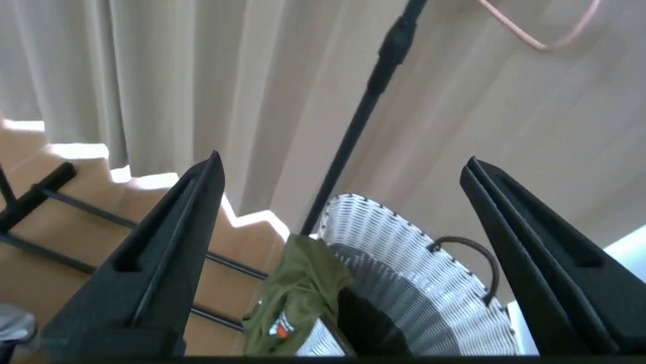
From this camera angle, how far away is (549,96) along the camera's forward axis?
0.702 m

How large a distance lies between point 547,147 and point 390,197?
406mm

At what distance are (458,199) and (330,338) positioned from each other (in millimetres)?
625

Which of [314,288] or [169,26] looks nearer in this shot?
[314,288]

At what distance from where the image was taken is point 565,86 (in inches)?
26.87

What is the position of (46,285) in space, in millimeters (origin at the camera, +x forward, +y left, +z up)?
(752, 633, -232)

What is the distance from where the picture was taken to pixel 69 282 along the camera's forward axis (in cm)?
77.1

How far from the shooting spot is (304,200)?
99.7 cm

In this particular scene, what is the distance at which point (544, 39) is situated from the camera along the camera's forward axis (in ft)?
2.064

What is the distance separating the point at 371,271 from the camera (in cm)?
77.8

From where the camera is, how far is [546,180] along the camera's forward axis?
33.35 inches

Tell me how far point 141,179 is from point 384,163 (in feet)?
2.390

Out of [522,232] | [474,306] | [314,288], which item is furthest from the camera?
[474,306]

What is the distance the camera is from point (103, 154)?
991 mm

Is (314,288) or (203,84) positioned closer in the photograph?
(314,288)

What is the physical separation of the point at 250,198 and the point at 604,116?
2.996ft

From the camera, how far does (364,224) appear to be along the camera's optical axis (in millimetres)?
724

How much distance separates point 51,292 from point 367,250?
28.77 inches

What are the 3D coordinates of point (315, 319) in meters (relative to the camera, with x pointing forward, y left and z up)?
(0.460, 0.007, -0.188)

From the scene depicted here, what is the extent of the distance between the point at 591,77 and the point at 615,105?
0.094m

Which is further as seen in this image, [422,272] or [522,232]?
[422,272]

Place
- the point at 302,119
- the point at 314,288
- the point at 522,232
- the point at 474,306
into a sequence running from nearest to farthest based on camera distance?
the point at 522,232 < the point at 314,288 < the point at 474,306 < the point at 302,119

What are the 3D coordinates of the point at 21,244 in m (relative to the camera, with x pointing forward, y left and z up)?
(0.784, 0.721, -0.142)
